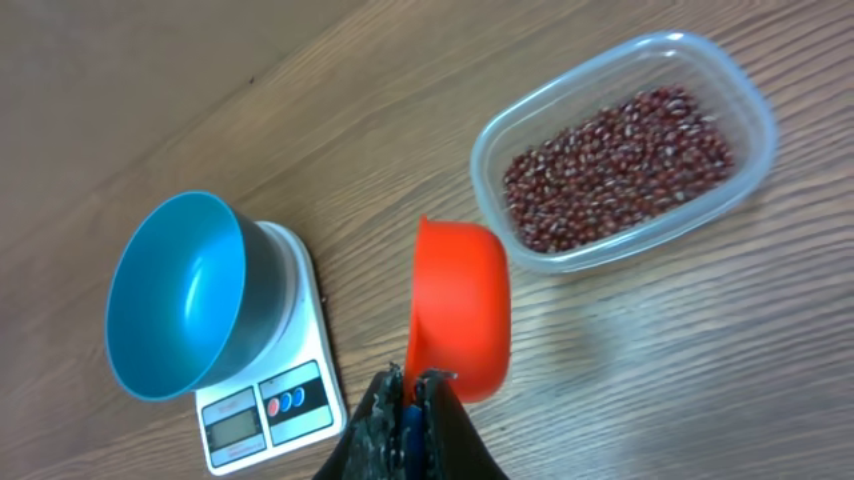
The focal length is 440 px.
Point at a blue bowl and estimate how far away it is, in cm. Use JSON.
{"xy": [196, 291], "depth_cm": 41.9}
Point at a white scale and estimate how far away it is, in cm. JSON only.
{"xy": [271, 411], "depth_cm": 37.6}
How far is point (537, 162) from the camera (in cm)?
30.7
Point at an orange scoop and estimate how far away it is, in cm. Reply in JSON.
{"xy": [461, 284], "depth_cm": 12.6}
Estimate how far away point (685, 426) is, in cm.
26.2
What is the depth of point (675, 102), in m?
0.278
